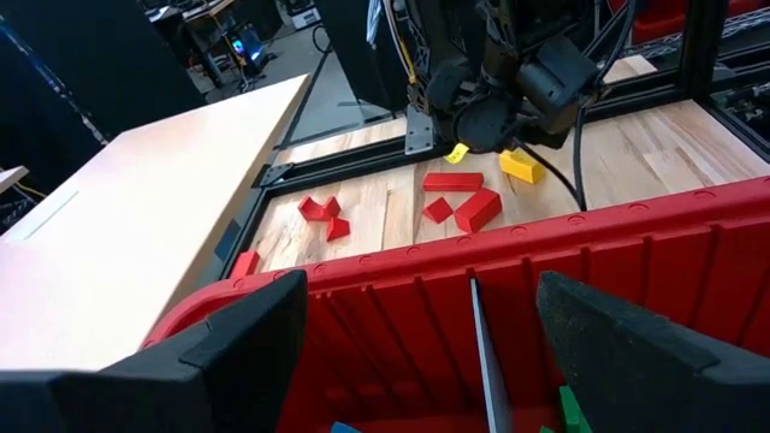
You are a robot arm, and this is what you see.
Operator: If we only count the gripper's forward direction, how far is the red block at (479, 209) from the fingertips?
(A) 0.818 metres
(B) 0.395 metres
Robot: (B)
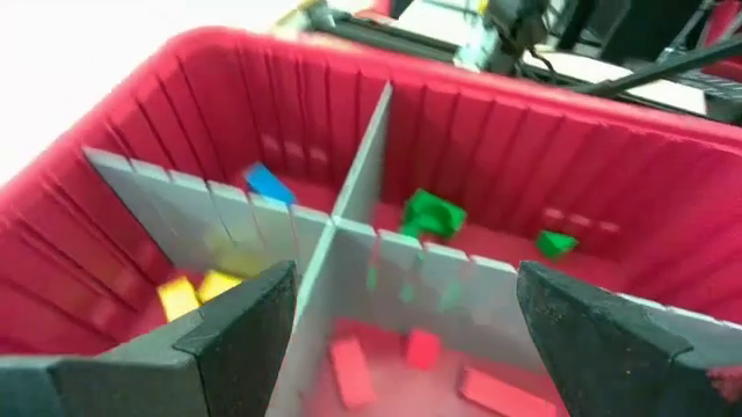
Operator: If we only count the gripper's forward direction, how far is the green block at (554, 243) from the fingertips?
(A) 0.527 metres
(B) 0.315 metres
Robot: (B)
